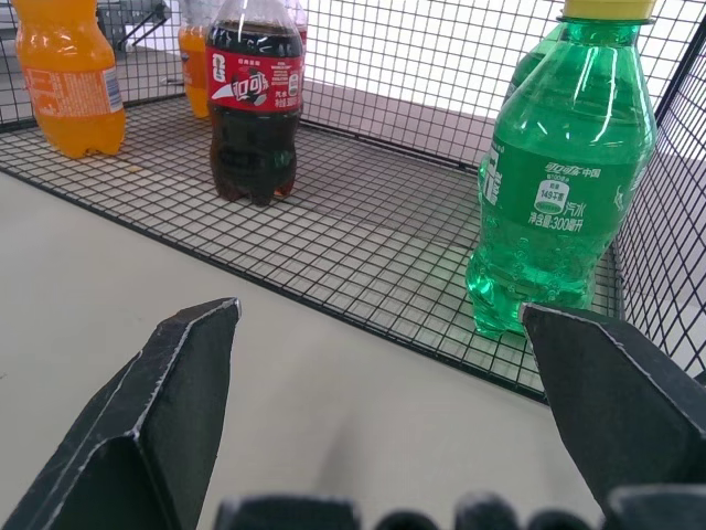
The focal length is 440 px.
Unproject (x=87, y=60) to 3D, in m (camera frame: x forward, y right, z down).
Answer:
(0.311, -0.187, -0.147)

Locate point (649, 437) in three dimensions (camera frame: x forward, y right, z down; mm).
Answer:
(65, 45, 26)

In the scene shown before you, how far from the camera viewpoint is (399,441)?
0.171 meters

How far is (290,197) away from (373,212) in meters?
0.066

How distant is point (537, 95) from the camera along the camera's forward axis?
0.171 meters

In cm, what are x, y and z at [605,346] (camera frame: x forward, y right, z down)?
(7.5, 4.4, 1.4)

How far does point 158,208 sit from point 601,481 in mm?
296

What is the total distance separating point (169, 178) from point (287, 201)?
97mm

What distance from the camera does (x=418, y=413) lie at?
0.599ft

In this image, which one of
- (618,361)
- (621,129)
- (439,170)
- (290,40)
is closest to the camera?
(618,361)

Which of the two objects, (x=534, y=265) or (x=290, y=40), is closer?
(x=534, y=265)

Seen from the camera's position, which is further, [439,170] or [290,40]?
[439,170]

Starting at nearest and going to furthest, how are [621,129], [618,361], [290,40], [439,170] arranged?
[618,361], [621,129], [290,40], [439,170]

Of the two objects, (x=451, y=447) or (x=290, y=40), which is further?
(x=290, y=40)

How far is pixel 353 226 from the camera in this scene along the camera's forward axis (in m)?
0.313

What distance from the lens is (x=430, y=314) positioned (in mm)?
238

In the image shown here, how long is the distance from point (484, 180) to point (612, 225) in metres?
0.056

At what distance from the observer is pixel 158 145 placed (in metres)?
0.395

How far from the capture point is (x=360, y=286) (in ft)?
0.825

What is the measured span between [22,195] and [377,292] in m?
0.251

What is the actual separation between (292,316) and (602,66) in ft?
0.551

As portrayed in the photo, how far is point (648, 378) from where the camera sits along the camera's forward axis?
6.6 cm

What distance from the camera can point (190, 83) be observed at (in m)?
0.418
